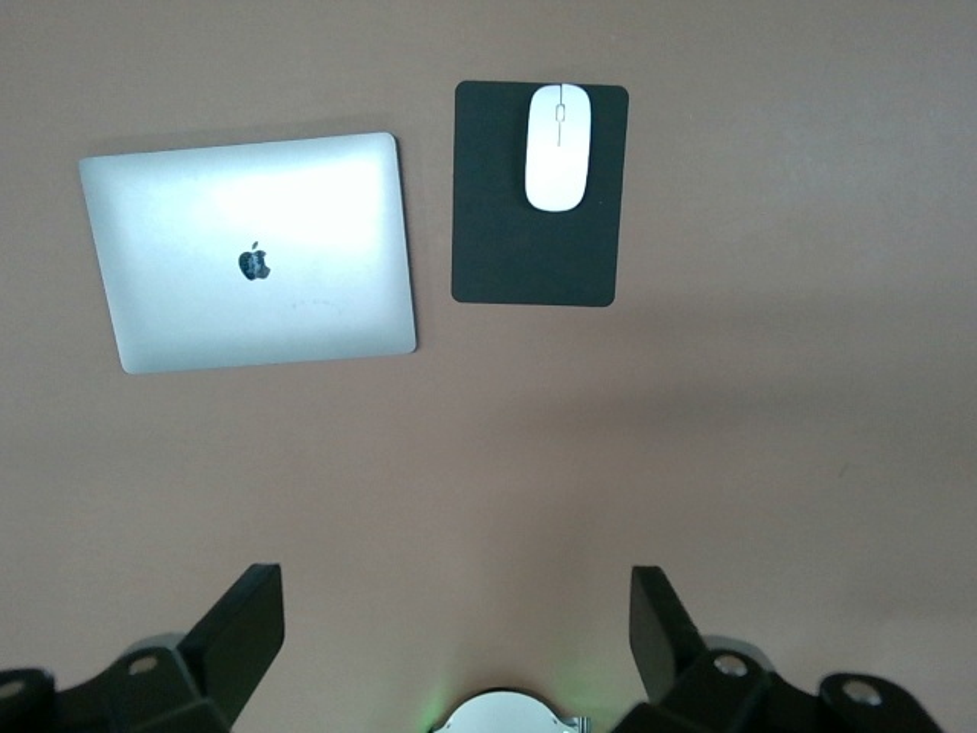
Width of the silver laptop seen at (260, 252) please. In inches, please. 8.3 inches
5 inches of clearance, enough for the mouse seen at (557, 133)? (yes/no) yes
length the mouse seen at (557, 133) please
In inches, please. 4.5 inches
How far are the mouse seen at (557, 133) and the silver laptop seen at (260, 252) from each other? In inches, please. 12.2 inches
